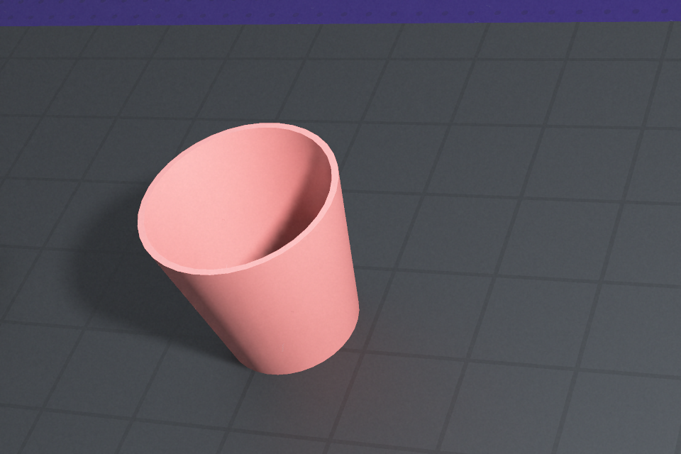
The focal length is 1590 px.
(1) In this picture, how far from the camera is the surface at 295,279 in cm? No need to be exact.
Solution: approx. 66 centimeters
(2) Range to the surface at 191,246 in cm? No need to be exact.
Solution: approx. 72 centimeters
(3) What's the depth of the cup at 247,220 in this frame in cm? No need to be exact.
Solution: approx. 73 centimeters
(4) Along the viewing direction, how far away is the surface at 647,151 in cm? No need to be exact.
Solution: approx. 75 centimeters
